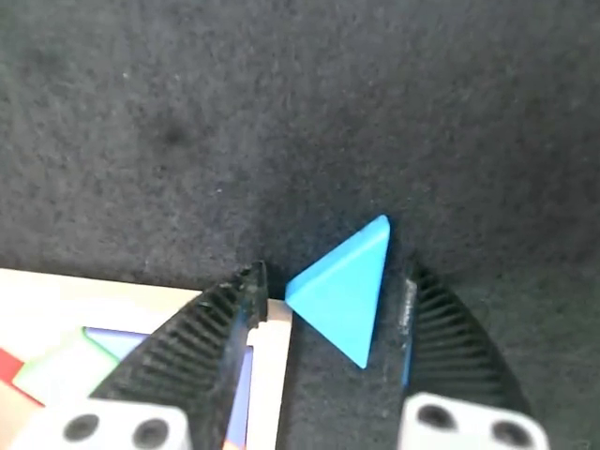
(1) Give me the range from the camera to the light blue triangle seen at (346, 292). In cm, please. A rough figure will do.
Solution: About 11cm from the camera.
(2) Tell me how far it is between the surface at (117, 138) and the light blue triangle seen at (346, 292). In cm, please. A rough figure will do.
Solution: roughly 7cm
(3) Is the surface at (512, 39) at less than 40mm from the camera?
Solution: no
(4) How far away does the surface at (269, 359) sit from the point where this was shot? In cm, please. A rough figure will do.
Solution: Somewhere near 13cm.
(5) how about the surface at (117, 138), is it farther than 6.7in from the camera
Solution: no
